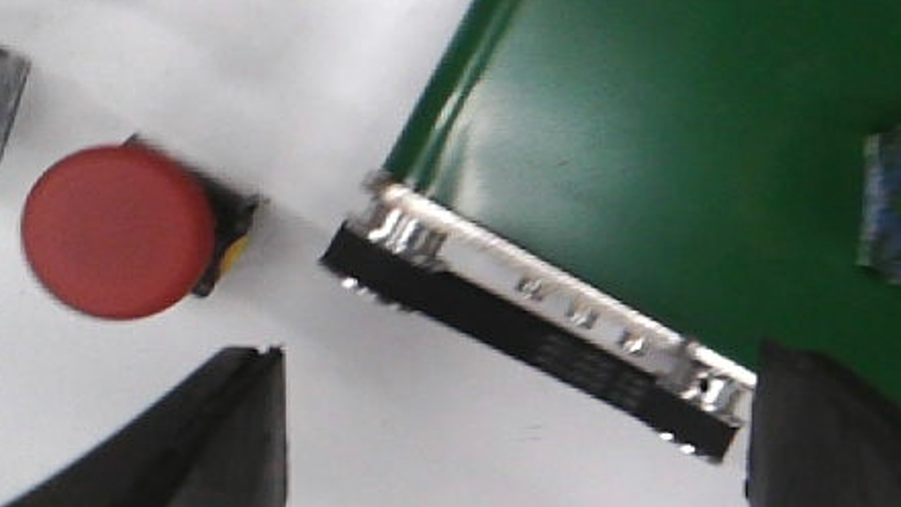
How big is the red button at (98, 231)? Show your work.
Physical size: about 3.8 cm
Edges: (21, 231), (213, 231)
Size in the image = 213 - 21 = 192 px
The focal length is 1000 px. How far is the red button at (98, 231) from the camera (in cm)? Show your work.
Depth = focal length * physical size / size in the image = 1000 * 3.8 / 192 = 19.8 cm
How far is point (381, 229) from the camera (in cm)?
22.5
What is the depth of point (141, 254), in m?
0.212
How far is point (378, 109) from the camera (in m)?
0.292
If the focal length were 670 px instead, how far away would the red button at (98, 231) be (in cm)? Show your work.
Depth = focal length * physical size / size in the image = 670 * 3.8 / 192 = 13.3 cm
